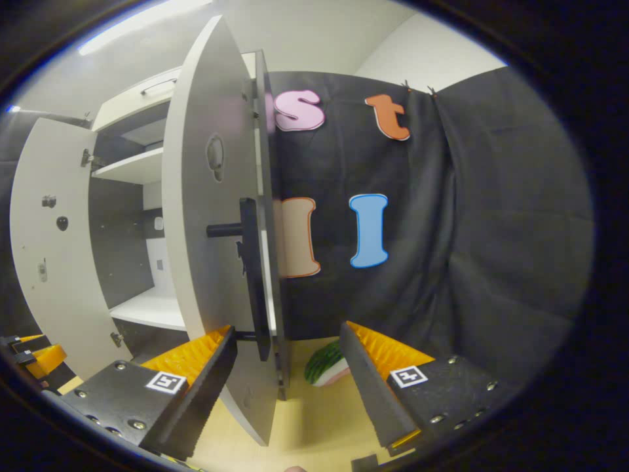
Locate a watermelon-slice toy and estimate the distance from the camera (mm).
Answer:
(324, 364), 537 mm

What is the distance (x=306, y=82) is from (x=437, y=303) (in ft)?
3.788

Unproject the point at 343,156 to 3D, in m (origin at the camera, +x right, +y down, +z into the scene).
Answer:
(0.107, -0.304, 0.662)

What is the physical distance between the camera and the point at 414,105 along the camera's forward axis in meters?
0.644

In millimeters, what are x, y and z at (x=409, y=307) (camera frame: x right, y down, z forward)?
(405, 328, 763)

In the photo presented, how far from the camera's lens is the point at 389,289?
0.742 meters

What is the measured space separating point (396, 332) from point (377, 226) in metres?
0.532

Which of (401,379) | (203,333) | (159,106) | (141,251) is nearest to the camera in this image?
(401,379)

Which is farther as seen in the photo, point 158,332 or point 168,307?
point 158,332

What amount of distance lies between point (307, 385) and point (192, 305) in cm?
64.0

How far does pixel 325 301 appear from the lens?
736mm

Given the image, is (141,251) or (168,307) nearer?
(168,307)

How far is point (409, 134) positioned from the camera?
664 mm

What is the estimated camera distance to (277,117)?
2.033 ft

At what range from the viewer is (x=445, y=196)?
69.2 centimetres

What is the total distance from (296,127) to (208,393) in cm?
76.5

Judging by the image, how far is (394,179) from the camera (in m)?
0.687

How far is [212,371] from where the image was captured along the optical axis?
7.7 centimetres
